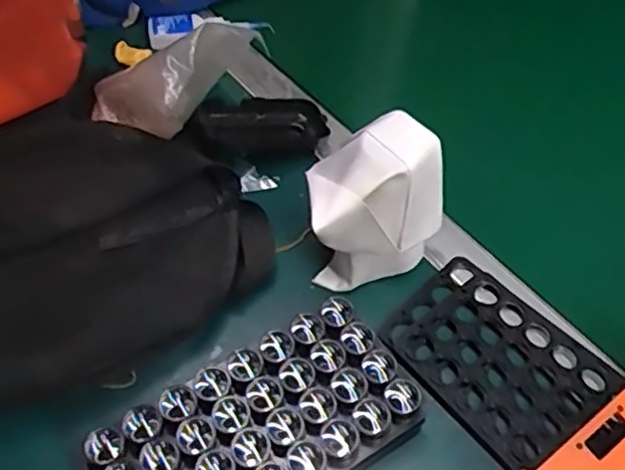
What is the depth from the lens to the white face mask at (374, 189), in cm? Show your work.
Edges: (379, 116), (379, 279)
Actual span across the view ≈ 11.8 cm
Span in the image = 279 - 116 = 163 px
Focal length ≈ 650 px
Distance from the camera = focal length * actual span / span in the image = 650 * 11.8 / 163 = 47.1 cm
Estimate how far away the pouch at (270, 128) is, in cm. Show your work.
Edges: (198, 133), (326, 121)
Actual span across the view ≈ 11.4 cm
Span in the image = sqrt((326 - 198)^2 + (133 - 121)^2) = 129 px
Distance from the camera = focal length * actual span / span in the image = 650 * 11.4 / 129 = 57.4 cm
